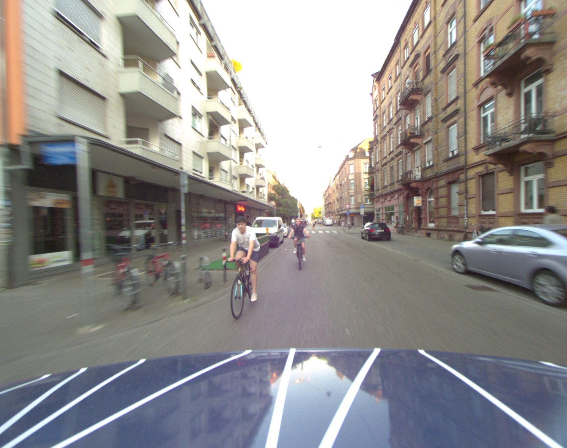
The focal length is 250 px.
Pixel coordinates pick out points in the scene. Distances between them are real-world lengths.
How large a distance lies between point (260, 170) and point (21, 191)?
29732 mm

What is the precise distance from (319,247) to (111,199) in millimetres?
11256

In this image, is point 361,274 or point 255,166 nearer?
point 361,274

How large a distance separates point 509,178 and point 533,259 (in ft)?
28.3

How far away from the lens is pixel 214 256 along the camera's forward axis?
12780mm

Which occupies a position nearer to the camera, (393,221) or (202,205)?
(202,205)

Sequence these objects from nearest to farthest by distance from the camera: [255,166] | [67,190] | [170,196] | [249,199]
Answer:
[67,190], [170,196], [249,199], [255,166]

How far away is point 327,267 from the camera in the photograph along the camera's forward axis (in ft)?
30.7

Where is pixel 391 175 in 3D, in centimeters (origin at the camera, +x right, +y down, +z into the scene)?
(1201, -531, 2718)

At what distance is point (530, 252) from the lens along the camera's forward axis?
201 inches

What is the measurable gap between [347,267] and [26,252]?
30.7 feet

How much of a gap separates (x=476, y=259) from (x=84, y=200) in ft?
38.7

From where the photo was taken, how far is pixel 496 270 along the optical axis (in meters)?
5.48

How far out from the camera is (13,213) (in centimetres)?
646

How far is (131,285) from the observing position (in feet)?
15.1

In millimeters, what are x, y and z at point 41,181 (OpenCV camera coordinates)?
(-6573, -1154, 7094)

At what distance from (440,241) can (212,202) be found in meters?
16.6

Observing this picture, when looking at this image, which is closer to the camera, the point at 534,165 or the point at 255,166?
the point at 534,165

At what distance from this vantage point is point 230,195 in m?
18.1

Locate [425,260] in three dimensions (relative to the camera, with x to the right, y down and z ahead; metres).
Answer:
(6.07, 1.55, 10.37)

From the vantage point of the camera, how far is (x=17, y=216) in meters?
6.54

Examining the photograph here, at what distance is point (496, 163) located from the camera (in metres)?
10.7

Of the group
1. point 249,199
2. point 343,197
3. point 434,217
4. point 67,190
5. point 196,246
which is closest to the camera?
point 67,190
